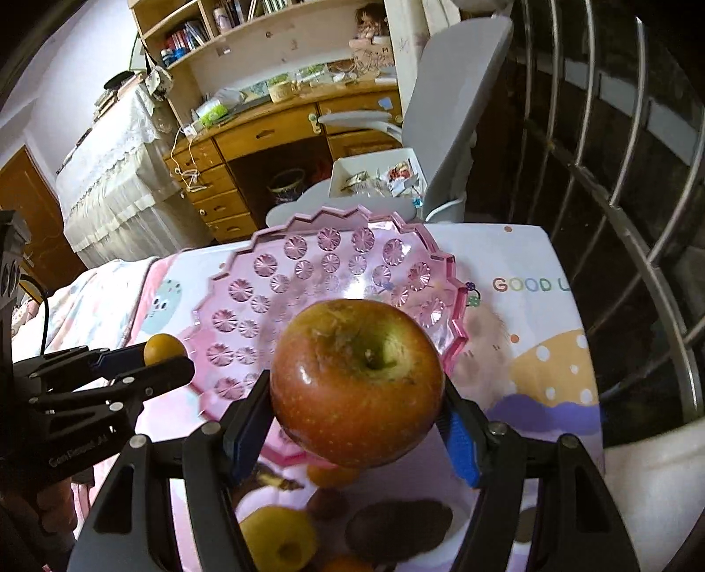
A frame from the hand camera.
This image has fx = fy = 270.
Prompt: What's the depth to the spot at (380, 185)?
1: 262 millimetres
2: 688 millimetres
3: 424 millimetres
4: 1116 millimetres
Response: 2: 688 millimetres

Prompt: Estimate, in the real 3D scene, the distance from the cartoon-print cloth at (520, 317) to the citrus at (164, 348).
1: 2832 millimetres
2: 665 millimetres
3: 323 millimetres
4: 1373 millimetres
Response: 3: 323 millimetres

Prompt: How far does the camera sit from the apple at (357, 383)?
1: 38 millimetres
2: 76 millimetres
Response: 2: 76 millimetres

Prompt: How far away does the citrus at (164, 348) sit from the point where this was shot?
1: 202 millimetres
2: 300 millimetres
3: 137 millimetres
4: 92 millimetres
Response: 3: 137 millimetres

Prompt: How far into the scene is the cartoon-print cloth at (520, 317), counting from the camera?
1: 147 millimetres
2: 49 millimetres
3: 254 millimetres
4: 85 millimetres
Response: 3: 254 millimetres

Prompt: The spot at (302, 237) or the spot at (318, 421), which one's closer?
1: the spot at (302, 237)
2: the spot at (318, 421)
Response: 2: the spot at (318, 421)

